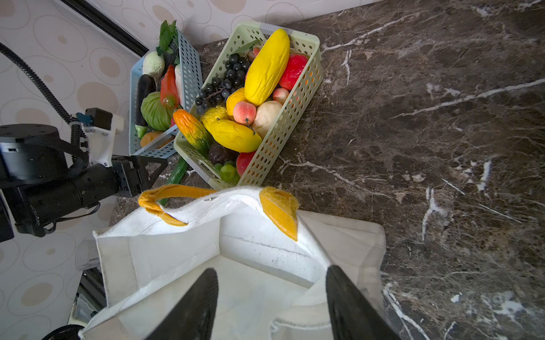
Input: Say the move that gets the fingers lined up with the green basket at (283,123). Measure in cm.
Output: 2.3 centimeters to the right / 0.3 centimeters up.
Input: Is the orange-green gourd at (192,132) left or right of the robot hand?
Output: Left.
Input: how far till the fingertips are even with the orange-green gourd at (192,132)
Measure in cm.
Output: Approx. 32.0 centimeters.
Input: Distance the end effector must still advance to come level with the green basket at (283,123)? Measure in cm.
Output: Approx. 26.9 centimeters.
